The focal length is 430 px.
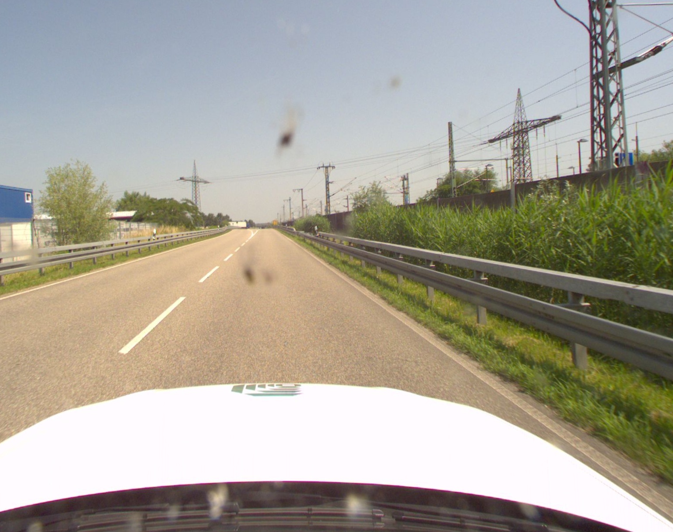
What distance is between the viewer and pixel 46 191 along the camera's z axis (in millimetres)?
16532

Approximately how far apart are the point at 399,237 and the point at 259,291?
7154 millimetres

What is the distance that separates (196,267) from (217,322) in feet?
27.9

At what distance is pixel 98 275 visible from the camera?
474 inches

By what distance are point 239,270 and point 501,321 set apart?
27.8 ft

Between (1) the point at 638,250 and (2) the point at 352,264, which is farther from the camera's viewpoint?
(2) the point at 352,264

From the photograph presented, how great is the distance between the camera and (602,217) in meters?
6.61

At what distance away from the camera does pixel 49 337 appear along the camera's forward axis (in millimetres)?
5354

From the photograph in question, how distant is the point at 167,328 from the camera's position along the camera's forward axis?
19.9 ft

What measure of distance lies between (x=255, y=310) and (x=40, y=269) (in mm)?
8519

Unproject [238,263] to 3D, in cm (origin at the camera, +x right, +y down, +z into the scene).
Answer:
(-381, -9, 1596)

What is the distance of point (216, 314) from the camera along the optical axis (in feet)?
23.3

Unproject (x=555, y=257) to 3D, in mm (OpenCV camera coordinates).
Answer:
(3407, -186, 7637)

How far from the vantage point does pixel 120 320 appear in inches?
255

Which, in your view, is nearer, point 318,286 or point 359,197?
point 318,286

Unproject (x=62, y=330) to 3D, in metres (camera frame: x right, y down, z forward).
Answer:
(-4.00, 0.96, 5.75)

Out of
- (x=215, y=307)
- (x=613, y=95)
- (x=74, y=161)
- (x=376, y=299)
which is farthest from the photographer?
(x=74, y=161)

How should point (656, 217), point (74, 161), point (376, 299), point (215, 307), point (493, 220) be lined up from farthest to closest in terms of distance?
1. point (74, 161)
2. point (493, 220)
3. point (376, 299)
4. point (215, 307)
5. point (656, 217)

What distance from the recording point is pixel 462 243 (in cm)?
1170

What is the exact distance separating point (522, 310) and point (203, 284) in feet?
24.2

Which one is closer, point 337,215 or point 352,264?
point 352,264

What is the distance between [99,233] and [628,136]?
20256 mm

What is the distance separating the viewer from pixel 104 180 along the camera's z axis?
18.9m
